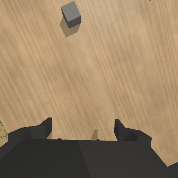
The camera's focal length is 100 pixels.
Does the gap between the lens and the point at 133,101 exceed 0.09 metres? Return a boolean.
true

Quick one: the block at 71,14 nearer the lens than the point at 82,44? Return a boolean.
true

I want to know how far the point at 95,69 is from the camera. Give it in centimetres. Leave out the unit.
18.8

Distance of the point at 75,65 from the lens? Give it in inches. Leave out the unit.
7.2

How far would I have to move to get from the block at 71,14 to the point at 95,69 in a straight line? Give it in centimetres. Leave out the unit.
9.3

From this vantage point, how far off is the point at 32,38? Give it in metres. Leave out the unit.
0.171

